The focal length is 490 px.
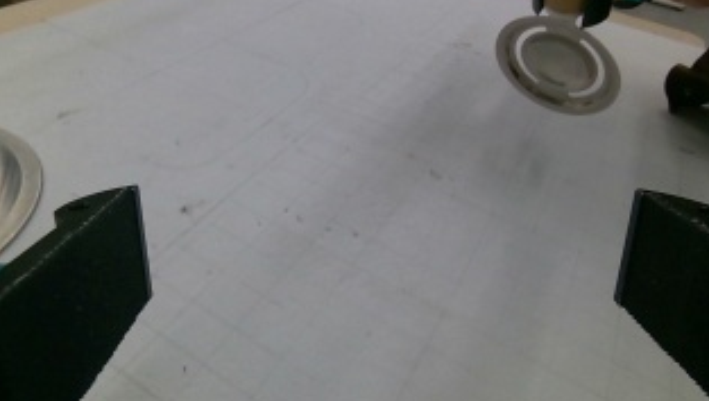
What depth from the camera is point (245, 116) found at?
322mm

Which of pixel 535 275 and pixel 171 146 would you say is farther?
pixel 171 146

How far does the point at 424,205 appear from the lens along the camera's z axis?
0.283 metres

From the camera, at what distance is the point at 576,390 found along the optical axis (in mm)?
212

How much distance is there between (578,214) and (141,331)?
245 mm

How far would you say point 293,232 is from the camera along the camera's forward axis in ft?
0.835

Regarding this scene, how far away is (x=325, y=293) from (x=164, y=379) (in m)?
0.077

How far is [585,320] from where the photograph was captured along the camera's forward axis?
0.240 meters

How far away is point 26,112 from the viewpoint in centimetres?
29.5

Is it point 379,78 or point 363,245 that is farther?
point 379,78

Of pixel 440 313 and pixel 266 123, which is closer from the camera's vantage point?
pixel 440 313

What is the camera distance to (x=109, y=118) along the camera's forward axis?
0.301m

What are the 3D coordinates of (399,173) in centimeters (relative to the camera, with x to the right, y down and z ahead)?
(2.7, -1.7, 30.2)

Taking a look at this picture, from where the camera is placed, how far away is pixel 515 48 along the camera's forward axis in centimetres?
28.2

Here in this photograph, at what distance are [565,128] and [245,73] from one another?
242mm

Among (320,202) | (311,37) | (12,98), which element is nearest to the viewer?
(320,202)

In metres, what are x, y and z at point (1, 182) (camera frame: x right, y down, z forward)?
(-0.182, -0.009, 0.244)

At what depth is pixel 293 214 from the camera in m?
0.264

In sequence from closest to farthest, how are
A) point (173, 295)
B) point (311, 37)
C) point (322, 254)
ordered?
1. point (173, 295)
2. point (322, 254)
3. point (311, 37)

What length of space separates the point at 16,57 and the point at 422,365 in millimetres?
346

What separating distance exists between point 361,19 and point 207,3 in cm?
14.7

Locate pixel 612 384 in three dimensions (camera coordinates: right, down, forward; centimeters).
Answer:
(11.0, 7.8, 21.7)

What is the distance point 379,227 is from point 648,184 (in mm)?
192
